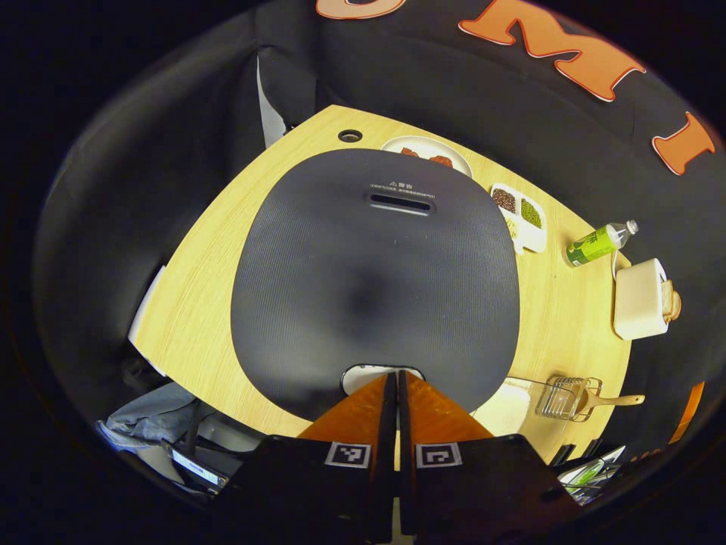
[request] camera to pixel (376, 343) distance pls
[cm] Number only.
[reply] 14.1
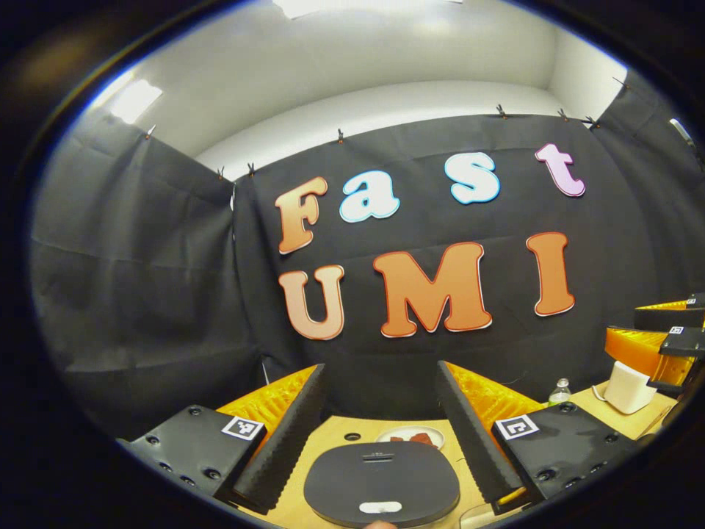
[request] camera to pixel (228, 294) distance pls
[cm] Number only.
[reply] 98.6
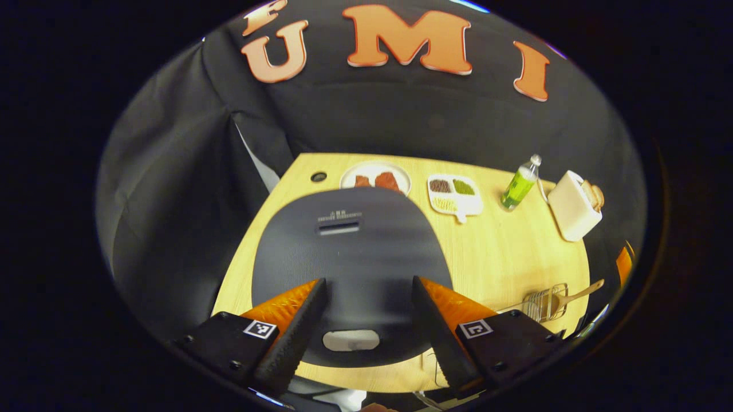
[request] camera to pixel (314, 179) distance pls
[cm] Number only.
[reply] 58.2
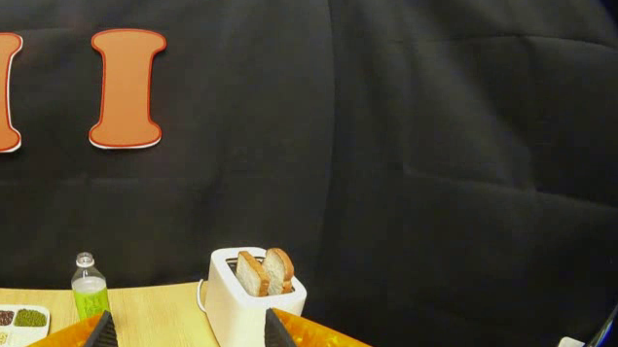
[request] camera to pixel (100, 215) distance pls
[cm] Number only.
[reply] 54.0
